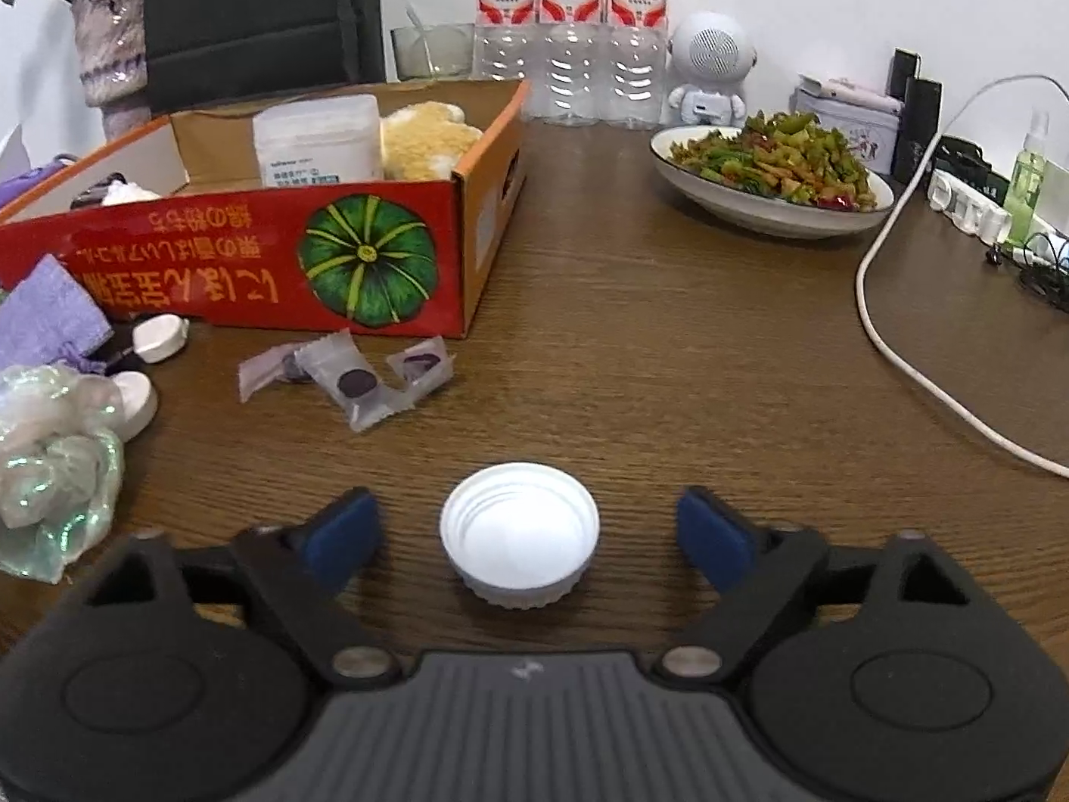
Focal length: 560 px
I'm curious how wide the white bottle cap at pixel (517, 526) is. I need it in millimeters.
40 mm
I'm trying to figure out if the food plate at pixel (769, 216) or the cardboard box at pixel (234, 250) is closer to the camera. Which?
the cardboard box
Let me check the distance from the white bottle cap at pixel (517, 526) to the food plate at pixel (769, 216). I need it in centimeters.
24.6 cm
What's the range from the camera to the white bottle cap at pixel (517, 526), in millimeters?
136 mm
